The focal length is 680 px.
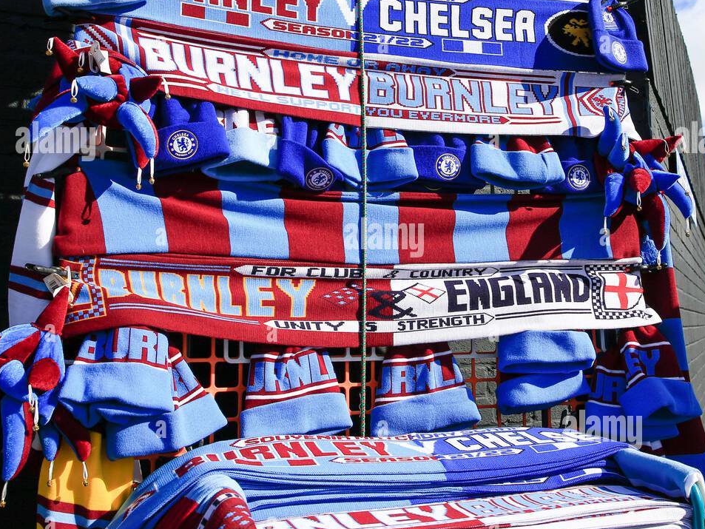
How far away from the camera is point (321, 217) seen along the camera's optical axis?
9.01 feet

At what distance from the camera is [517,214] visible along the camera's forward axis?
300cm

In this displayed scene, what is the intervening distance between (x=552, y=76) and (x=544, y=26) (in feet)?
0.81

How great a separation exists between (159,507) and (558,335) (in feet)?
5.86

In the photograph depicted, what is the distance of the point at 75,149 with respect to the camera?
2456 mm

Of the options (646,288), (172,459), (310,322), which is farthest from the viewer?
(646,288)

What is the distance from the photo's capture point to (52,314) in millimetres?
2289

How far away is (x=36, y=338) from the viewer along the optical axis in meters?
2.25

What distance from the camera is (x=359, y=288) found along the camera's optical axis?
2774 millimetres

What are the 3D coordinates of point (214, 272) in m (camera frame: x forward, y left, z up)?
(2.61, 0.53, -0.03)

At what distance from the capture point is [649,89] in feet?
12.9

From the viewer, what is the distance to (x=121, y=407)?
7.50ft

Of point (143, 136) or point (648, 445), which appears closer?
point (143, 136)

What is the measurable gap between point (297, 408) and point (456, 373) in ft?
2.35

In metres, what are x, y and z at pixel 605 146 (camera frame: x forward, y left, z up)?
(3.06, -1.16, 0.54)

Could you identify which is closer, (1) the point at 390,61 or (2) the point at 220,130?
(2) the point at 220,130

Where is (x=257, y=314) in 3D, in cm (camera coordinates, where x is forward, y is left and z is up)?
(263, 37, -19)

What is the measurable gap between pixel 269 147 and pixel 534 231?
123cm

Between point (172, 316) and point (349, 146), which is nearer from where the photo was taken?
point (172, 316)

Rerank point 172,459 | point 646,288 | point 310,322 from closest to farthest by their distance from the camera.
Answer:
point 172,459 → point 310,322 → point 646,288

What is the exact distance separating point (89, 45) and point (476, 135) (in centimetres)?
160

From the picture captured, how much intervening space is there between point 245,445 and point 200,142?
1.08 metres

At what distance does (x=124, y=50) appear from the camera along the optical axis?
2591 millimetres
